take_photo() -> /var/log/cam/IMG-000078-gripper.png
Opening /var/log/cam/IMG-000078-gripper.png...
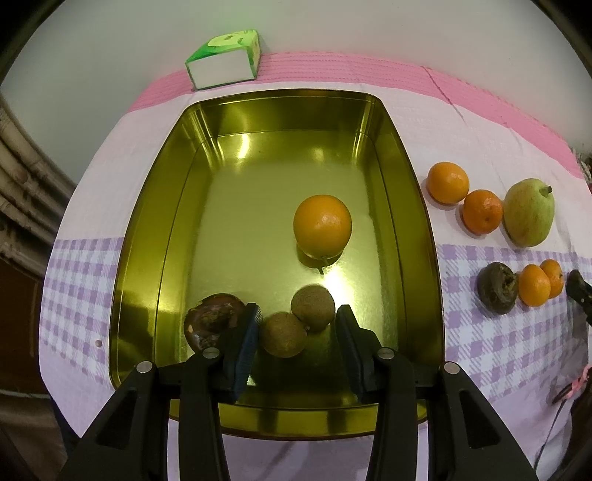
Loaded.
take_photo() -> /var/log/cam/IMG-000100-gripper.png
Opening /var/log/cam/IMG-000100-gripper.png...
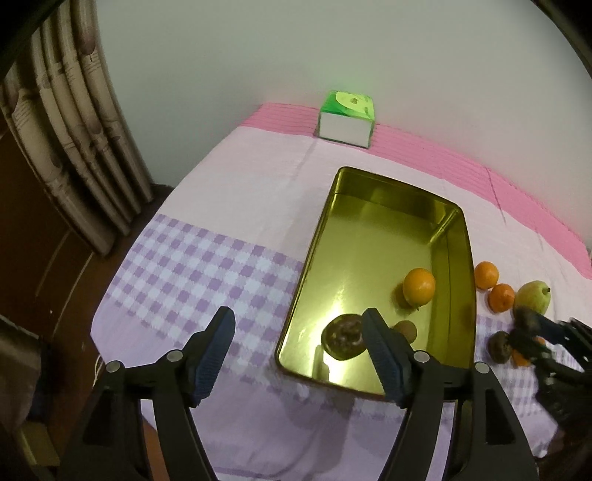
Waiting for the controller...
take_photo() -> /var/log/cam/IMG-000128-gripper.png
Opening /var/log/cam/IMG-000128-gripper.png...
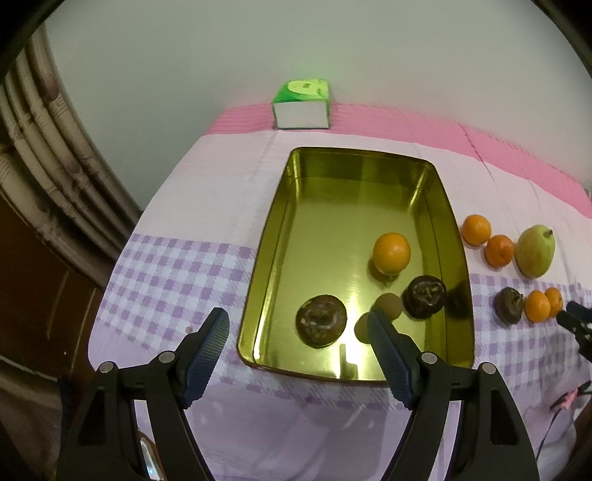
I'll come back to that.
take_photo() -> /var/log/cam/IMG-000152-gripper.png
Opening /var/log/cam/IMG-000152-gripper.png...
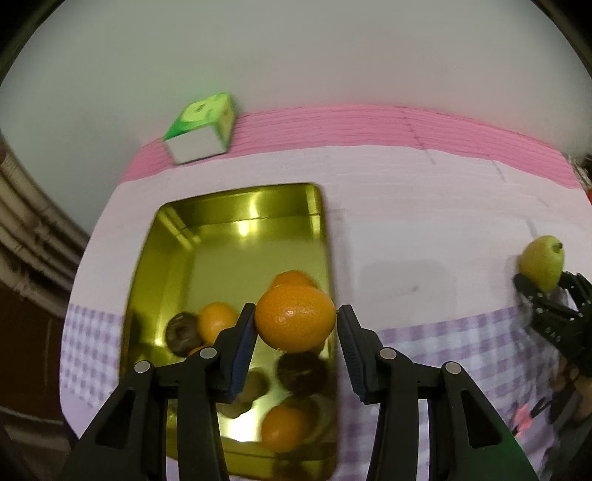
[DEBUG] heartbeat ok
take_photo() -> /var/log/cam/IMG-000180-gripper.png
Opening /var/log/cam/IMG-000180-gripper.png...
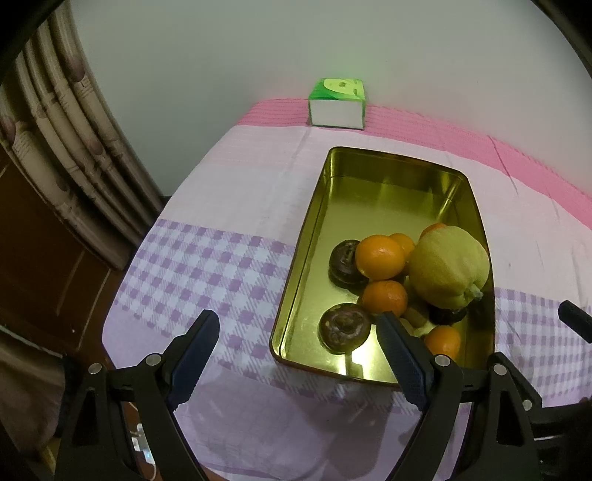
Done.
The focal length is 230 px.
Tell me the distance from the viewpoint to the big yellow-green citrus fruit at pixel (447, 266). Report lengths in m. The big yellow-green citrus fruit at pixel (447, 266) sits about 0.125 meters away.
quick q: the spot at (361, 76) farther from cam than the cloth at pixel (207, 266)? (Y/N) Y
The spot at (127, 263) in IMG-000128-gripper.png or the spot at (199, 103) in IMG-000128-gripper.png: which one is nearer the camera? It's the spot at (127, 263) in IMG-000128-gripper.png.
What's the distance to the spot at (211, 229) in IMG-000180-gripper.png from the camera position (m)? Maybe 0.256 meters.
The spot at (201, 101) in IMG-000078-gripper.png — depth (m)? The depth is 0.157 meters.
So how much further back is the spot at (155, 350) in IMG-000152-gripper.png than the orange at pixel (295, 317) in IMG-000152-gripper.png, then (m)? Depth difference is 0.077 meters.
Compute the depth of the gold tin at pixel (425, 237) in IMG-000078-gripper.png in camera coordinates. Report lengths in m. Roughly 0.107 meters from the viewpoint.
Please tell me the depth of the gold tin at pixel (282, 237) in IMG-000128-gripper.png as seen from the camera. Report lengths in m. About 0.234 meters.
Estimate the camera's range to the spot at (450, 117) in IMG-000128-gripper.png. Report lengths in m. The depth is 0.356 meters.
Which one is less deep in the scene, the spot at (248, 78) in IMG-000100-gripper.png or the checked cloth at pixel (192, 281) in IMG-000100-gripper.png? The closer one is the checked cloth at pixel (192, 281) in IMG-000100-gripper.png.
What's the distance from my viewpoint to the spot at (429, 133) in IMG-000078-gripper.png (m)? The camera is 0.199 meters from the spot at (429, 133) in IMG-000078-gripper.png.
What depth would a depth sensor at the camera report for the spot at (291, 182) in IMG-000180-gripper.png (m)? About 0.284 meters.
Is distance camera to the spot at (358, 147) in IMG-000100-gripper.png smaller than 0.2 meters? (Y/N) N
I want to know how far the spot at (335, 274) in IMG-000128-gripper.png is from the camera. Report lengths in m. 0.211 meters or so.
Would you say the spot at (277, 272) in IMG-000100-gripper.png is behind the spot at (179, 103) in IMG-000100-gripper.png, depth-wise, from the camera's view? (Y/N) N
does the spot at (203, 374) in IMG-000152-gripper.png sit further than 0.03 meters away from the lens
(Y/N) Y
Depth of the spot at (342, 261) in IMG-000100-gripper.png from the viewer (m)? That's 0.241 meters.
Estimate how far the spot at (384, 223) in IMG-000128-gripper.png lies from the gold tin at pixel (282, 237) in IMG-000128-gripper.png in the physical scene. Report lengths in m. Around 0.114 meters, point to point.
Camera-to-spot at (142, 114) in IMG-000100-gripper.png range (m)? I'd say 0.566 meters.
